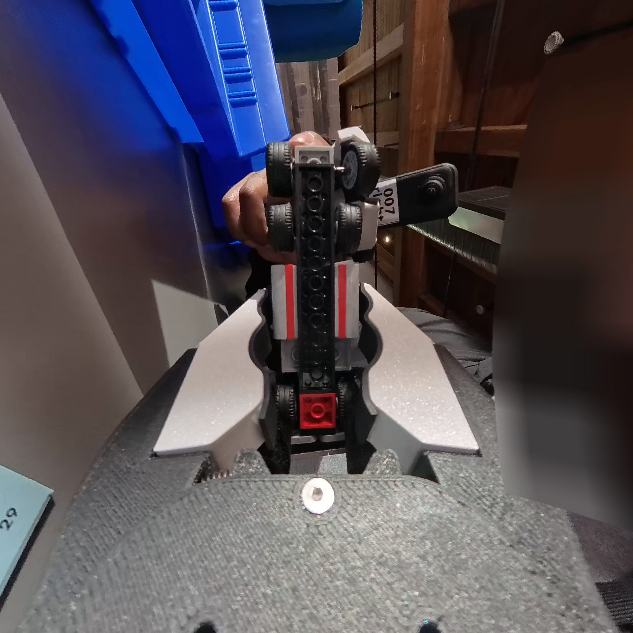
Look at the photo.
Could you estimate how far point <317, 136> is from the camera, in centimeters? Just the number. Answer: 21.2
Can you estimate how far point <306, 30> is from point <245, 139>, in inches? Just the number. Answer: 11.5
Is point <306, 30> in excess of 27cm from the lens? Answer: yep
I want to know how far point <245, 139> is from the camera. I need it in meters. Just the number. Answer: 0.252
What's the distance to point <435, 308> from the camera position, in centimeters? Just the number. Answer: 446.3
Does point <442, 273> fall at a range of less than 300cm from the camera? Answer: nope
